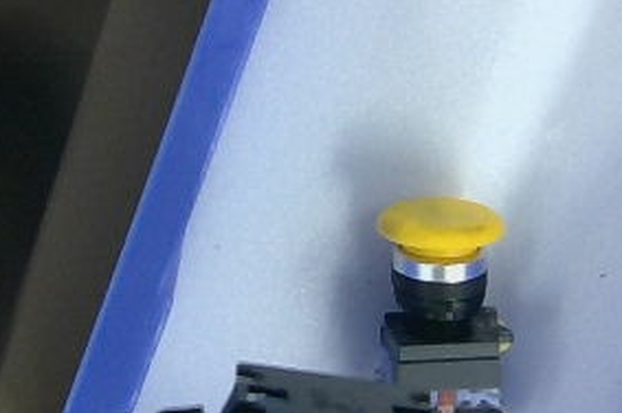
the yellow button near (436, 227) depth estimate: 309mm
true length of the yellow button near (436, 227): 38mm
